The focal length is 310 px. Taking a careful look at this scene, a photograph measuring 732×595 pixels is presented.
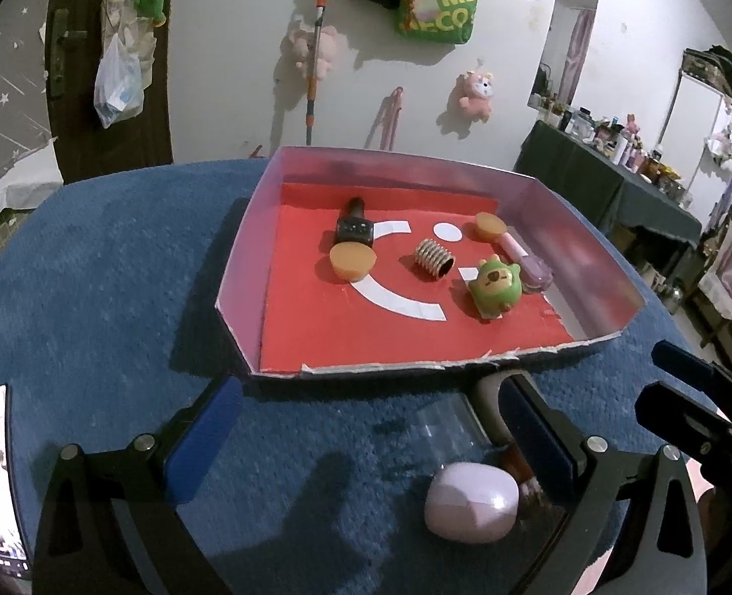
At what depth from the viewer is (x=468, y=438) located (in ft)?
0.564

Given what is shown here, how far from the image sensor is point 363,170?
30.9cm

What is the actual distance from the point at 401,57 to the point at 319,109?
439 millimetres

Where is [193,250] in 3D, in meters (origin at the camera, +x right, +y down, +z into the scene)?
(-0.158, -0.042, 0.253)

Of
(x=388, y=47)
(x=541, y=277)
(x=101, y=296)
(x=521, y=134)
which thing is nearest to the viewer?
(x=101, y=296)

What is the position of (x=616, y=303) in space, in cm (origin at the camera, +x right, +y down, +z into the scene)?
(23.5, 0.7, 22.3)

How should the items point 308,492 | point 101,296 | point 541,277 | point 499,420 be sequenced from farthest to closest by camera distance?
point 541,277 > point 101,296 > point 499,420 > point 308,492

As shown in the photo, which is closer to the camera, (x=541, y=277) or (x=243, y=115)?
(x=541, y=277)

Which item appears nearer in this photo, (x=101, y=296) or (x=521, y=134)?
(x=101, y=296)

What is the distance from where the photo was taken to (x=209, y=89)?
102.5cm

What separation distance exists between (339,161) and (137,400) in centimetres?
28.0

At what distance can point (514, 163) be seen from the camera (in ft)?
4.845

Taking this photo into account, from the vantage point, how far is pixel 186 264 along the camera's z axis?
0.240 metres

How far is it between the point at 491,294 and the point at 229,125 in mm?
1428

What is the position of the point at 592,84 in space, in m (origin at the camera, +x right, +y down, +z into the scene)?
(1.281, -1.187, 1.083)

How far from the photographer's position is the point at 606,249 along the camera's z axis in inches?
9.28

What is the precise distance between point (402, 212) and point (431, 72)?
3.995ft

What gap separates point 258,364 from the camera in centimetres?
18.3

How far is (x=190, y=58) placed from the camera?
88.6 cm

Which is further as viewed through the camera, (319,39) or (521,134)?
(521,134)

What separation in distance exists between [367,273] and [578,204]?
1.313 metres

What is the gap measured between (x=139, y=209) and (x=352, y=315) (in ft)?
0.959

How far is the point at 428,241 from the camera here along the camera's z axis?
0.873 feet
